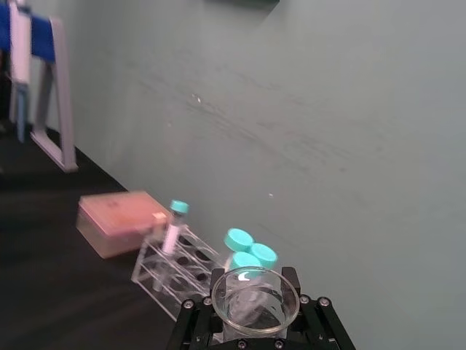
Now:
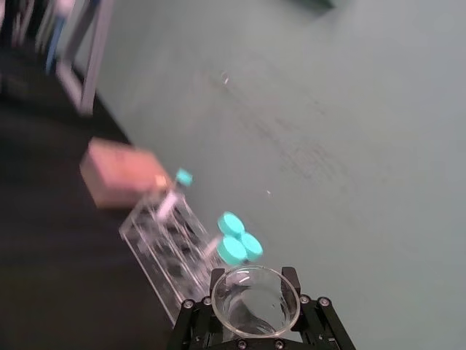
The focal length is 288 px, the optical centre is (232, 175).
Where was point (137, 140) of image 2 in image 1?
[130, 183]
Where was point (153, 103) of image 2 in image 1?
[136, 142]
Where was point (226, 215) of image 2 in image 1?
[230, 231]
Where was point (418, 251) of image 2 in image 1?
[434, 211]
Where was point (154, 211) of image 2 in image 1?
[159, 247]
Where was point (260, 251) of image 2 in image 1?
[274, 258]
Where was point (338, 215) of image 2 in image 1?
[345, 198]
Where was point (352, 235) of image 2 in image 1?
[365, 214]
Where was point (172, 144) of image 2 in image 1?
[164, 176]
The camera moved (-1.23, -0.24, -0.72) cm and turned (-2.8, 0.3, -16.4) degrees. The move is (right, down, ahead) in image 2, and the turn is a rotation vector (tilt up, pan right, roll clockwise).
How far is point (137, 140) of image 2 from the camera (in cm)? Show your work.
In image 1: (130, 183)
Lens distortion: small
Without the rotation = (130, 183) rotated by (2.8, -0.3, 16.4) degrees = (132, 140)
Parallax in x = 132 - 137 = -5 px, too small to triangulate
Depth by eye ≈ 105.7 cm
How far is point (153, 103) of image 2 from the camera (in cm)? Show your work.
In image 1: (136, 142)
Lens distortion: small
Without the rotation = (136, 142) rotated by (2.8, -0.3, 16.4) degrees = (149, 101)
Parallax in x = 149 - 153 = -4 px, too small to triangulate
Depth by eye ≈ 101.4 cm
